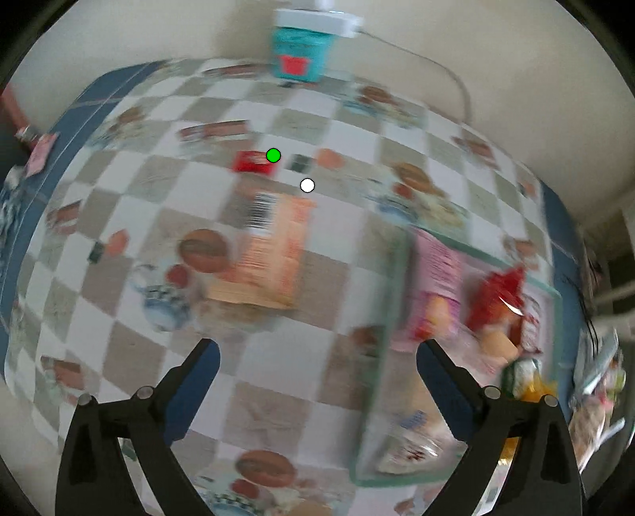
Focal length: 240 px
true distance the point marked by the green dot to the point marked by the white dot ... 5.1 centimeters.
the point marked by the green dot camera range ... 22.9 centimeters.
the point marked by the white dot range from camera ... 22.9 centimeters.
